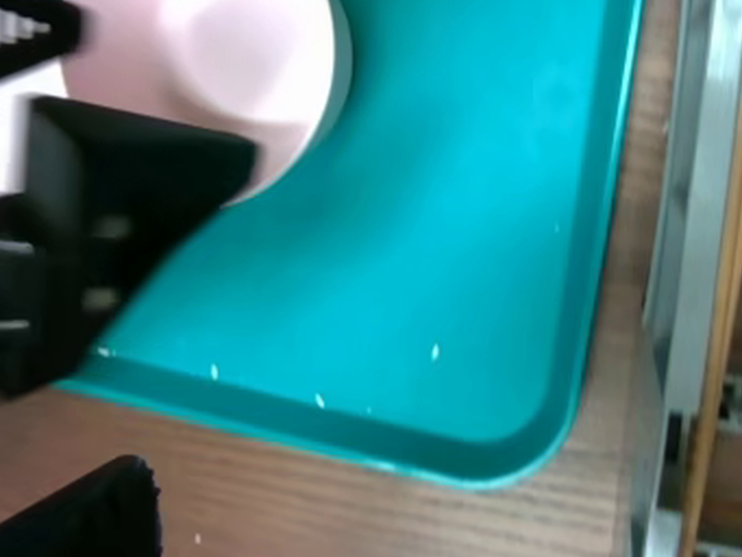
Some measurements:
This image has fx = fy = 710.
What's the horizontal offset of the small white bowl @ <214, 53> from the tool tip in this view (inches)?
4.3 in to the left, roughly.
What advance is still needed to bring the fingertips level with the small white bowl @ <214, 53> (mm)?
That'd be 245 mm.
